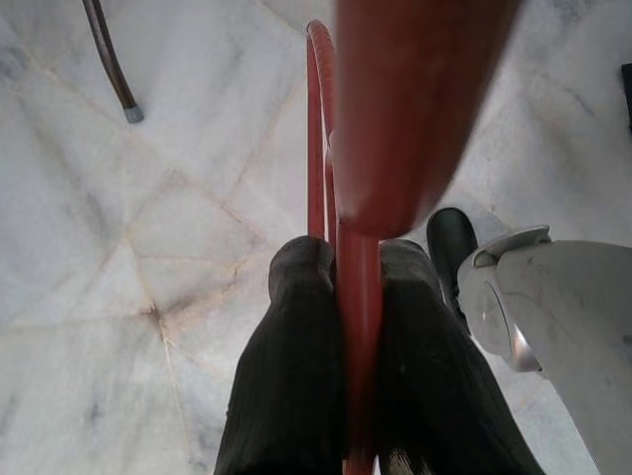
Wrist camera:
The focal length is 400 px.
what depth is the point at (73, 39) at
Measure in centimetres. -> Approx. 62.8 cm.
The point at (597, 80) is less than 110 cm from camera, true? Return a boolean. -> True
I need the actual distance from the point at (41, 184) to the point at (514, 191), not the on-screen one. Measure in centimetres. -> Approx. 75.1 cm.
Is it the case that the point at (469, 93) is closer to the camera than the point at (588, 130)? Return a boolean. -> True
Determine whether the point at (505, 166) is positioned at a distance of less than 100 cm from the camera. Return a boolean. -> True
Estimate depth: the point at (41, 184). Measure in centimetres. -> Approx. 65.5 cm.
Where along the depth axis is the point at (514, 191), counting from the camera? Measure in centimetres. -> Approx. 59.0 cm.
